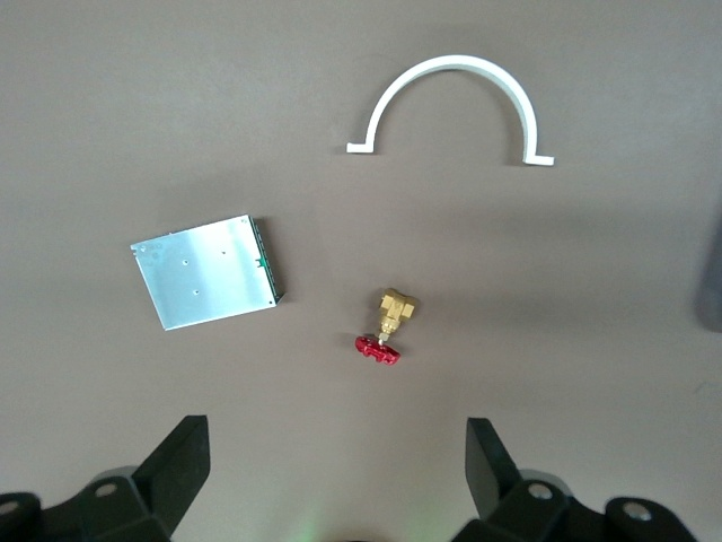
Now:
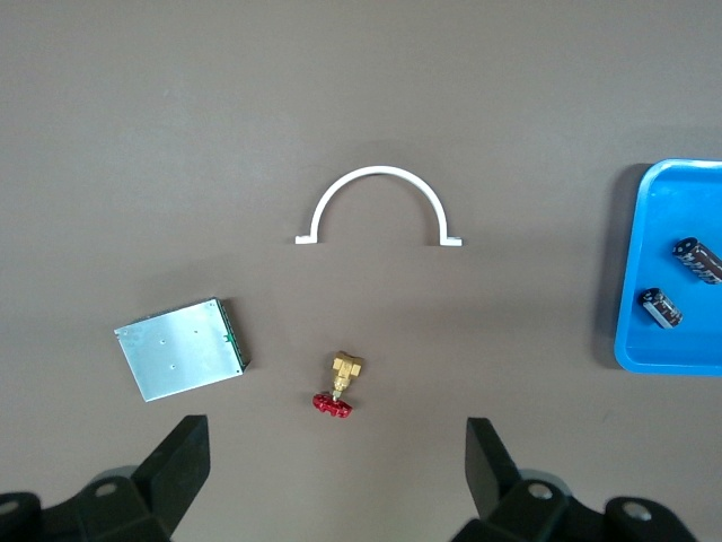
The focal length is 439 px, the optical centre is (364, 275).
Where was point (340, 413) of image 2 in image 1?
[386, 360]
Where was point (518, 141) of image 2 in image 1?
[640, 31]
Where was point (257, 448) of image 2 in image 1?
[288, 392]
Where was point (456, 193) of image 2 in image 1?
[550, 99]
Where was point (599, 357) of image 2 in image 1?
[704, 317]
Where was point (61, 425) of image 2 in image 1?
[75, 350]
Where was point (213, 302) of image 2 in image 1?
[245, 218]
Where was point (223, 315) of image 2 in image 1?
[257, 236]
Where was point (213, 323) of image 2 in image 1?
[244, 244]
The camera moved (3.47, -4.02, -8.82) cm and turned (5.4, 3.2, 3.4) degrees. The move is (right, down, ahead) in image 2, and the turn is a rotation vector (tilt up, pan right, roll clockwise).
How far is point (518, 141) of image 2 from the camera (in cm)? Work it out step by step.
In image 1: (640, 31)
Lens distortion: small
With the camera's turn undone = (640, 31) rotated by (-5.4, -3.2, -3.4) degrees = (583, 75)
Shift in y = 75 - 141 = -66 px
Pixels from centre = 75 - 275 = -200 px
Depth = (focal length * move down - pixels from centre * move ahead) / shift = (439 * (-4.02) - (-200) * (-8.82)) / (-66) = (-1764.78 - 1764) / (-66) = -3528.78 / (-66) = 53.5 cm
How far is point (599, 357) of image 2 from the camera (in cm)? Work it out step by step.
In image 1: (704, 317)
Lens distortion: small
With the camera's turn undone = (704, 317) rotated by (-5.4, -3.2, -3.4) degrees = (673, 338)
Shift in x = 673 - 599 = 74 px
Pixels from centre = 673 - 364 = 309 px
Depth = (focal length * move right - pixels from centre * move ahead) / shift = (439 * 3.47 - 309 * (-8.82)) / 74 = (1523.33 - (-2725.38)) / 74 = 4248.71 / 74 = 57.4 cm
